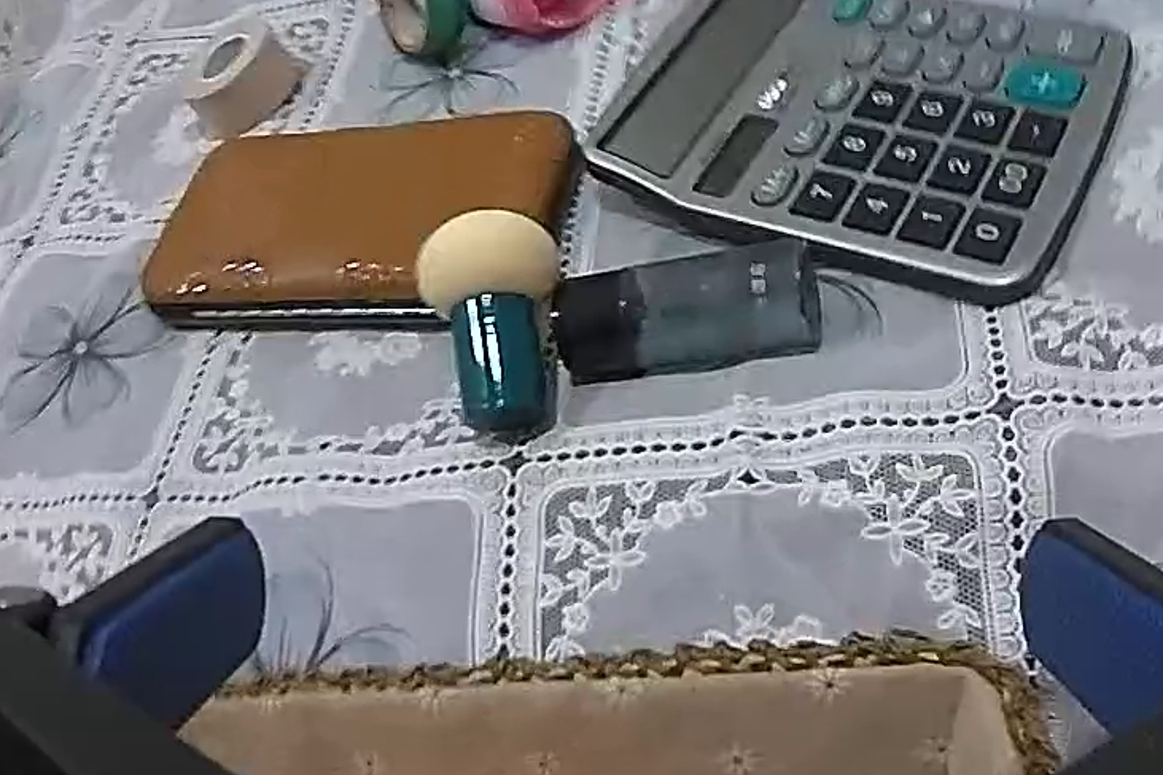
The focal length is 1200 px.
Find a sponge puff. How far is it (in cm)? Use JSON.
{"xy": [484, 261], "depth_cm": 31.7}
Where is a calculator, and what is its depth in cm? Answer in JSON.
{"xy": [879, 123], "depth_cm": 35.6}
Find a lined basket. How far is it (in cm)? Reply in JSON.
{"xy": [624, 743], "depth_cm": 26.1}
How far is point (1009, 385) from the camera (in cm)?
28.2
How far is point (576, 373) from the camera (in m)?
0.32
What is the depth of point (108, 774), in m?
0.06
